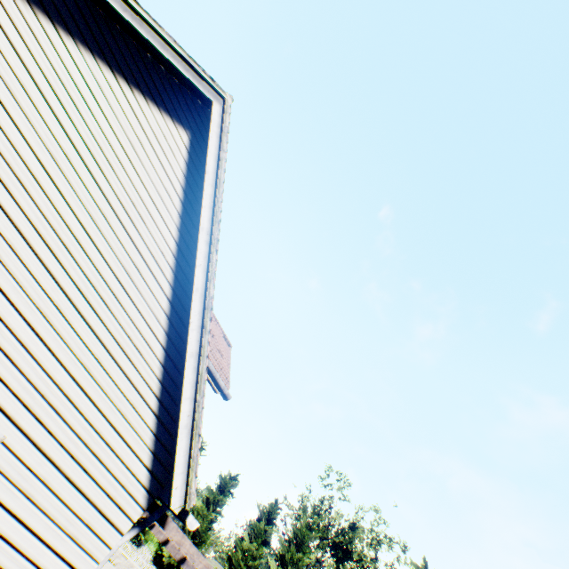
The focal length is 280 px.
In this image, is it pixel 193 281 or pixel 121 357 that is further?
pixel 193 281

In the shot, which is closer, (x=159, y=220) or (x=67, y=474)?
(x=67, y=474)

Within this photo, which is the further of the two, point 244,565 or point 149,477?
point 244,565

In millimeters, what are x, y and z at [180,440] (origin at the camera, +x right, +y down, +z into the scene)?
(-1539, 2299, 4191)

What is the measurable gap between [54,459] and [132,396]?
1032 mm

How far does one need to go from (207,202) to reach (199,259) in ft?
3.38

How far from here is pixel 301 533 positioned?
88.4 feet

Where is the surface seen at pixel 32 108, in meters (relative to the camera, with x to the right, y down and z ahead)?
(-3.19, -2.22, 3.60)

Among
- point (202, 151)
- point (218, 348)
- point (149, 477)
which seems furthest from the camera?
point (218, 348)

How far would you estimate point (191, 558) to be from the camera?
4.75 m

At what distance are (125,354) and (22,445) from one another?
1.40 m

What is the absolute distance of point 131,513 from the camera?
4.00 m

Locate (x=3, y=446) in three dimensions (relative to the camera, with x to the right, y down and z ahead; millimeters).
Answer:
(-3114, 1796, 3148)

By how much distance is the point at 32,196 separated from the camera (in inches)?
139

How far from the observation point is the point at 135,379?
13.8ft

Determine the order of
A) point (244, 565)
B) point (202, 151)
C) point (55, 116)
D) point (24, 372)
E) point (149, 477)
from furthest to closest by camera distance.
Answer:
point (244, 565), point (202, 151), point (149, 477), point (55, 116), point (24, 372)

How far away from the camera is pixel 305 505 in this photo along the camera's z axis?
3762 cm

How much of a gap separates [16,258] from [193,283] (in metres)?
2.13

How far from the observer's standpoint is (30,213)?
350 centimetres

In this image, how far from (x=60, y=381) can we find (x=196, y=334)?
5.73ft

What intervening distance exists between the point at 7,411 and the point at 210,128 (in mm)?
4977

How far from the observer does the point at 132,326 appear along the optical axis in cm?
424

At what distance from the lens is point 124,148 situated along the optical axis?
439 cm
